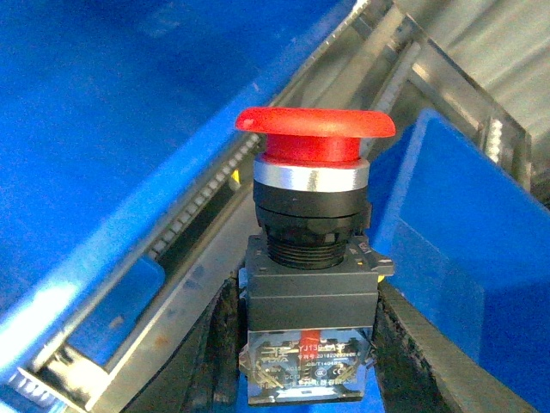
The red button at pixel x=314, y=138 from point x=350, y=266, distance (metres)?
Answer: 0.034
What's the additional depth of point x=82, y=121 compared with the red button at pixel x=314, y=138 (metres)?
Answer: 0.266
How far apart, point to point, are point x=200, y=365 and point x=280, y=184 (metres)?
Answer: 0.041
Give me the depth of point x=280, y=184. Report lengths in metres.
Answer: 0.077
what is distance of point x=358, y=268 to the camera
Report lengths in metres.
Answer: 0.085
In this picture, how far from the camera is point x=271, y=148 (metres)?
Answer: 0.080
